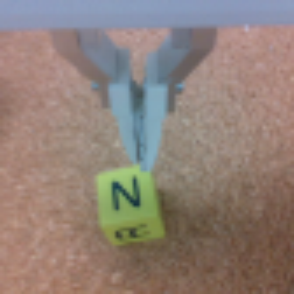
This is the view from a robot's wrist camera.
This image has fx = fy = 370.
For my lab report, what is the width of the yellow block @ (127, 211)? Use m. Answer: 0.031
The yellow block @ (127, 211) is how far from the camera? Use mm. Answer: 205
